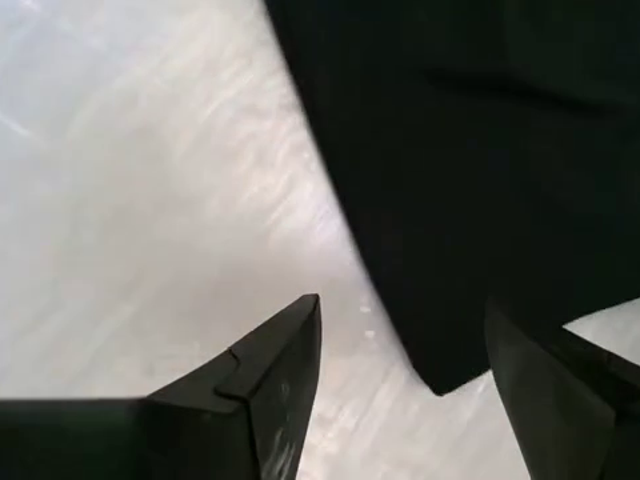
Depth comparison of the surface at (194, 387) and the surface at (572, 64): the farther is the surface at (572, 64).
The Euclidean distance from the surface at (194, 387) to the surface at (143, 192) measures 12 centimeters.
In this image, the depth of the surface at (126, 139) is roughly 17 centimeters.
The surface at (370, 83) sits 18 centimeters from the camera.
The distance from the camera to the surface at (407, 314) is 18 centimeters.
